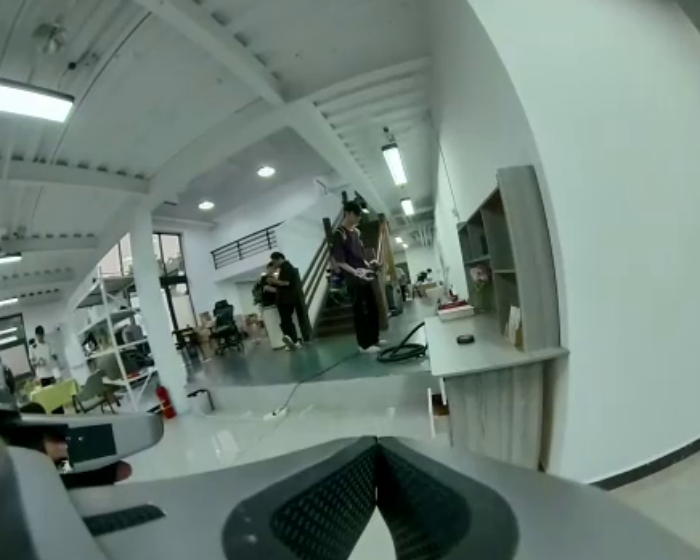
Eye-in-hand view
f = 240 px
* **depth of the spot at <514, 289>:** 34.3 inches.
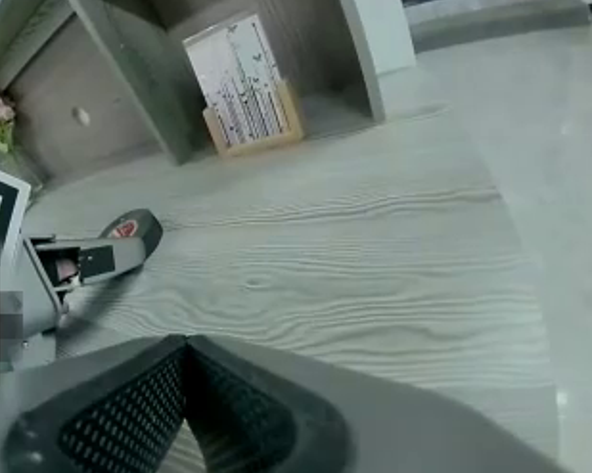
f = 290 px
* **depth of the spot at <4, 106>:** 15.3 inches.
